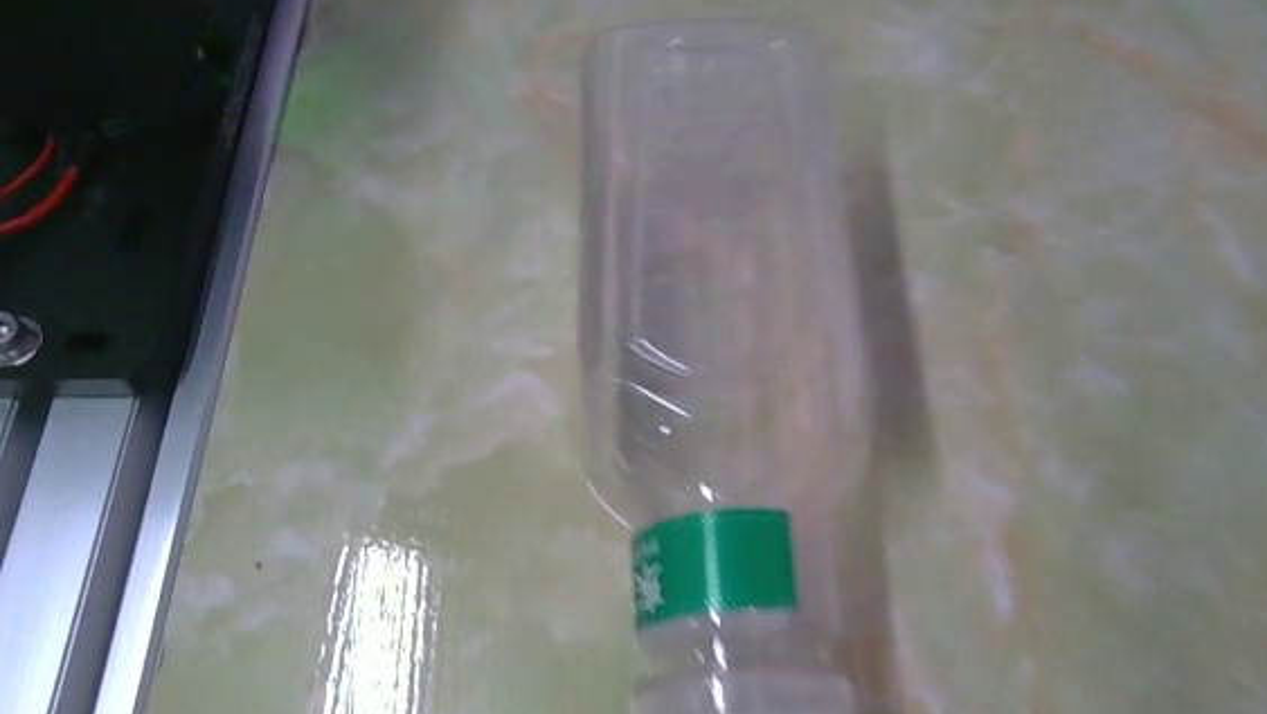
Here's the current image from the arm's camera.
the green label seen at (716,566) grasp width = 18 millimetres.
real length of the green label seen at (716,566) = 30 millimetres.
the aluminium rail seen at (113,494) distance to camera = 208 millimetres.
